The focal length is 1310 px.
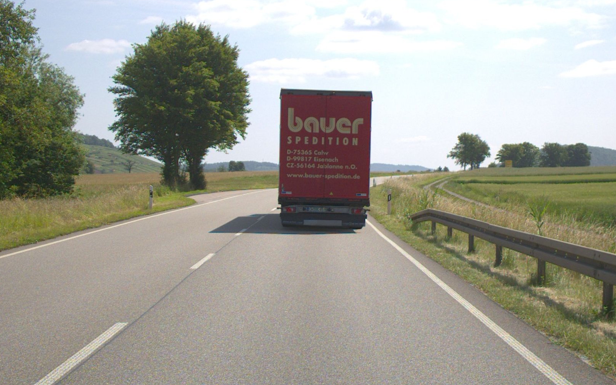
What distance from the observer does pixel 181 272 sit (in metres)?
20.5

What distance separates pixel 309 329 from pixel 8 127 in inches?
1413

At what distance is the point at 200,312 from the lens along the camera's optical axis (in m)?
14.6

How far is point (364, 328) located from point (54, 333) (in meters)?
3.06

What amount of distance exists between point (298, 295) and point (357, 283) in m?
2.04

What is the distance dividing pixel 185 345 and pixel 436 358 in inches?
90.2

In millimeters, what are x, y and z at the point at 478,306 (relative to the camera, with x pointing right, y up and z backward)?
(2050, -1358, -15711)

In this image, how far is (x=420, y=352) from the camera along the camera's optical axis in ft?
37.5

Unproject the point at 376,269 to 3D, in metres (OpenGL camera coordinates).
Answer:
(1.14, -1.26, -21.79)

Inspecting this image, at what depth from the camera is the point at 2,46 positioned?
1894 inches

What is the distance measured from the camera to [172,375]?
1016 centimetres

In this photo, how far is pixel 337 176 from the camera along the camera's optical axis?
117 feet

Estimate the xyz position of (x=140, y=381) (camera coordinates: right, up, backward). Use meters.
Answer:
(-1.25, -1.40, -9.80)

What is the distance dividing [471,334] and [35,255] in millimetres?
13035

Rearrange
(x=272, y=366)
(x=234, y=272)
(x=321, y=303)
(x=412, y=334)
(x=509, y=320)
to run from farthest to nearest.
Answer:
(x=234, y=272) → (x=321, y=303) → (x=509, y=320) → (x=412, y=334) → (x=272, y=366)

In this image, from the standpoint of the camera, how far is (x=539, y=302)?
51.2 ft

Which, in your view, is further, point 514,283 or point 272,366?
point 514,283

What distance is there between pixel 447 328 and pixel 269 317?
203 cm

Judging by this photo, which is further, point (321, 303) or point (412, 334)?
point (321, 303)

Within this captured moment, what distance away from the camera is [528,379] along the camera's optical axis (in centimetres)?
997

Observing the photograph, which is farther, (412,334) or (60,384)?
(412,334)

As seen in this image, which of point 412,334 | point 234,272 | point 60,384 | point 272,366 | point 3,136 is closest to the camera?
point 60,384

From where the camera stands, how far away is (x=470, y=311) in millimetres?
15154
